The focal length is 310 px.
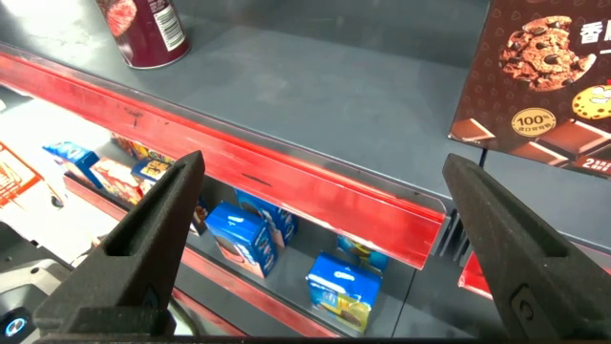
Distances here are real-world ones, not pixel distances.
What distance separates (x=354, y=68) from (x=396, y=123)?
0.255 feet

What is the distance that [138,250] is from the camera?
75mm

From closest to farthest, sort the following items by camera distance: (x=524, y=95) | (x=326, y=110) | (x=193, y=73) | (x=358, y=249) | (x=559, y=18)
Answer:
1. (x=559, y=18)
2. (x=524, y=95)
3. (x=326, y=110)
4. (x=193, y=73)
5. (x=358, y=249)

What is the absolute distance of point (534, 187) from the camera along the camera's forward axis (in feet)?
0.589

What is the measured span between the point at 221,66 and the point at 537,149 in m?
0.261

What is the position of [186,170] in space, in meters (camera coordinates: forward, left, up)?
(0.106, 0.040, 0.000)

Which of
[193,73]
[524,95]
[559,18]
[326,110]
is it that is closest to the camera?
[559,18]

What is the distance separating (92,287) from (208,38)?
321mm

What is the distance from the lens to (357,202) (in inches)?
7.90

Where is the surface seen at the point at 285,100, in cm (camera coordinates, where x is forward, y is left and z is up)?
(25.2, 1.4, 5.8)

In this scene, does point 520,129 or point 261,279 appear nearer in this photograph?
point 520,129

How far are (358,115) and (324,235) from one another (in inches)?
16.47

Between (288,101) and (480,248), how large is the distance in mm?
187

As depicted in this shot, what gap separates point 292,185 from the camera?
0.223 meters

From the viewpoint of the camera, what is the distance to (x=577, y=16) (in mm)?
135

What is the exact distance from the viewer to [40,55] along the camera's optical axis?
342 mm

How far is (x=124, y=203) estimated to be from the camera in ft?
2.295

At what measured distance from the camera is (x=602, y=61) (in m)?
0.142

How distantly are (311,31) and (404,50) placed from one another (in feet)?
0.324

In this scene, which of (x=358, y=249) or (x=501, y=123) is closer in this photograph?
(x=501, y=123)

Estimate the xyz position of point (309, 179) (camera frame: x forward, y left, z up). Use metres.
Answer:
(0.212, -0.004, -0.005)

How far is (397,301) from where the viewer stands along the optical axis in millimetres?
540

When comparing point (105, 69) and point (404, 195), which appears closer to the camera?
point (404, 195)
